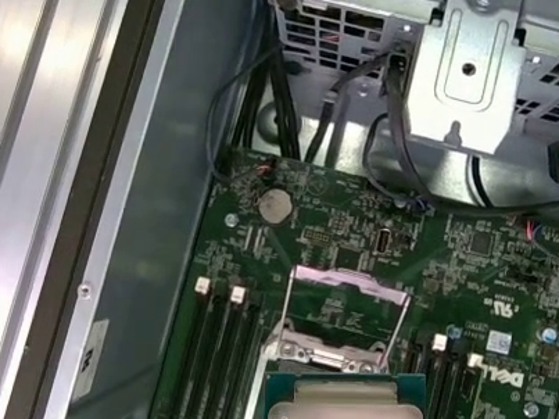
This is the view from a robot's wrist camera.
the point at (x=486, y=72) further than 7.4 in from cam
Answer in JSON.
Answer: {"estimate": true}
Please determine whether the point at (x=200, y=378) is closer to the camera than the point at (x=311, y=0). Answer in JSON.
Answer: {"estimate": false}
Compared with the point at (x=432, y=133), is the point at (x=146, y=122) closer to the camera? Answer in JSON.
Answer: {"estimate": true}
How far into the scene is the point at (x=401, y=14), counting from the camera, in inches? Answer in JSON.
Answer: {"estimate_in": 10.0}
How far is the point at (x=351, y=68) from me, looking through this camera, in inches? Answer in JSON.
Answer: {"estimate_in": 13.1}
Checking: how far is the point at (x=200, y=378) from the point at (x=432, y=133), in inches? Answer in JSON.
Answer: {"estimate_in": 7.4}
